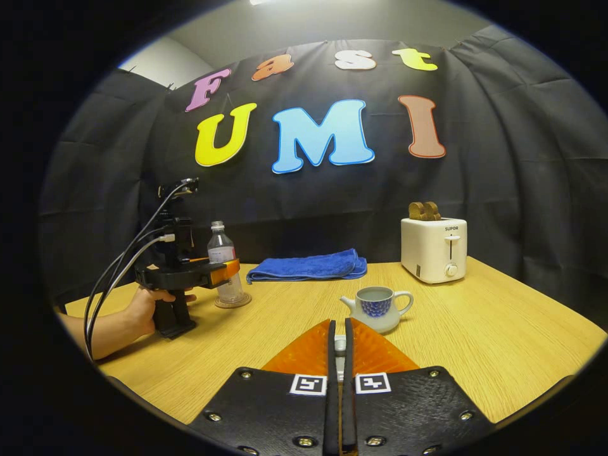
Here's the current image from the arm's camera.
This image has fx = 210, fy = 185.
depth difference (the white teapot at x=378, y=308 farther than the teapot lid at x=340, y=345): 15.2 cm
closer one (the folded blue towel at x=308, y=266, point x=345, y=313): Point x=345, y=313
deeper object, point x=229, y=151 vs the coaster at x=235, y=304: Point x=229, y=151
distant one of the white toaster at x=434, y=249, point x=296, y=358: The white toaster at x=434, y=249
